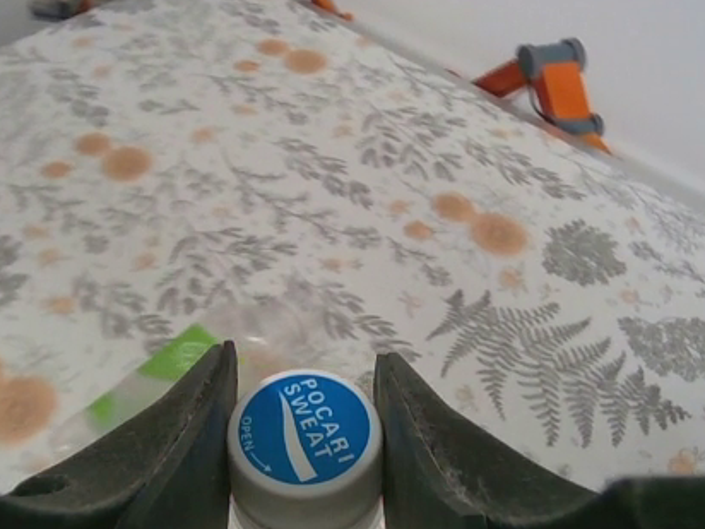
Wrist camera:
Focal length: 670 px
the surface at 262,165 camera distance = 53.5 cm
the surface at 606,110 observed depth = 57.9 cm
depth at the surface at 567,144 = 56.8 cm
